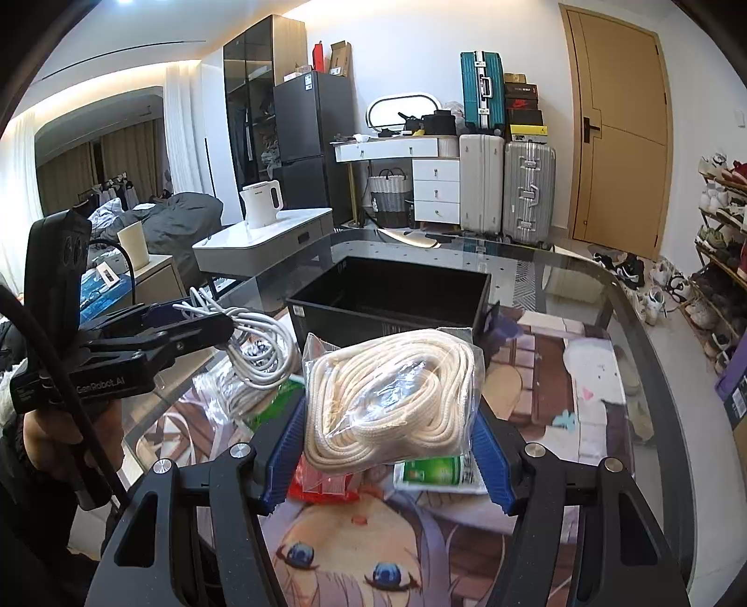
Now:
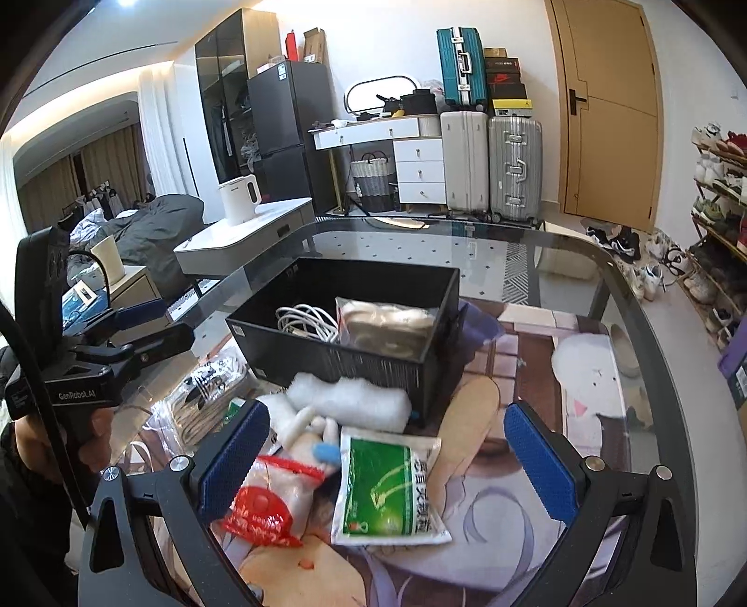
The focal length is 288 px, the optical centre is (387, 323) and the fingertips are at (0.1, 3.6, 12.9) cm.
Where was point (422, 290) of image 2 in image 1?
[460, 290]
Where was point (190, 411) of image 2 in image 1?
[236, 384]
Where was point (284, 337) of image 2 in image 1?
[351, 314]
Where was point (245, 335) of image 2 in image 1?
[305, 316]
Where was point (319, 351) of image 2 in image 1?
[382, 328]
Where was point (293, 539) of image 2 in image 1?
[351, 493]
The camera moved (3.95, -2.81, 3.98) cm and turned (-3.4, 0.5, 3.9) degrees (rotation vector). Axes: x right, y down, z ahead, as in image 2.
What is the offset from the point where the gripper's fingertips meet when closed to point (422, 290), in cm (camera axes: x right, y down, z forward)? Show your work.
Same point in image 1: (460, 290)
Lens distortion: small
Without the rotation = (460, 290) rotated by (3.4, -0.5, -3.9) degrees = (455, 268)
Disparity in x = 455 - 422 = 33 px
Pixels from centre = 455 - 387 = 68 px
Depth = (focal length · move right - pixels from centre · move ahead) / disparity = (288 · 3.95 - 68 · 3.98) / 33 = (1137.6 - 270.64) / 33 = 866.96 / 33 = 26.3 cm
Right of the camera = (x - centre x) · depth / focal length = (422 - 387) · 26.3 / 288 = 3.2 cm
Down from the camera = (y - centre y) · depth / focal length = (290 - 323) · 26.3 / 288 = -3.0 cm
From the fingertips = (right, down, depth) - fingertips = (3.2, -3.0, 26.3) - (0.1, 3.6, 12.9) = (3.1, -6.6, 13.4) cm
Between the fingers? no
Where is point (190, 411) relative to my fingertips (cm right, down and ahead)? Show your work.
Same point in image 1: (236, 384)
Lens distortion: too large to triangulate
Depth by eye ≈ 20.6 cm
Right of the camera ≈ -17.9 cm
Down from the camera ≈ 8.0 cm
From the fingertips = (right, down, depth) - fingertips = (-17.9, 8.0, 20.6) - (0.1, 3.6, 12.9) = (-18.0, 4.4, 7.7) cm
Between the fingers? no
